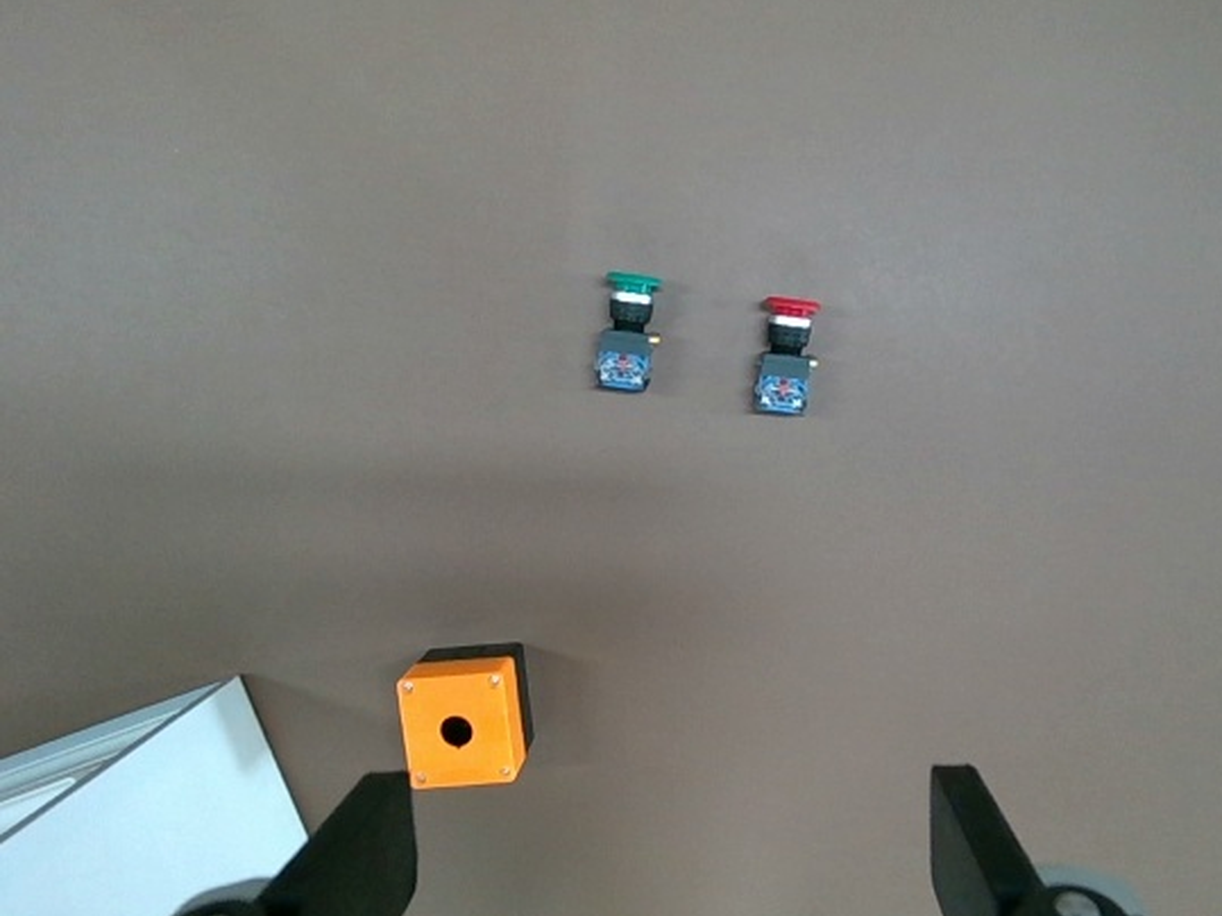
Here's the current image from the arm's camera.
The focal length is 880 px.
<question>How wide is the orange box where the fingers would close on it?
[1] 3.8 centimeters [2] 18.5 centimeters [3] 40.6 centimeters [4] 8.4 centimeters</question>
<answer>[4] 8.4 centimeters</answer>
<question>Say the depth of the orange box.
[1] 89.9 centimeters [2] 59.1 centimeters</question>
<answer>[2] 59.1 centimeters</answer>
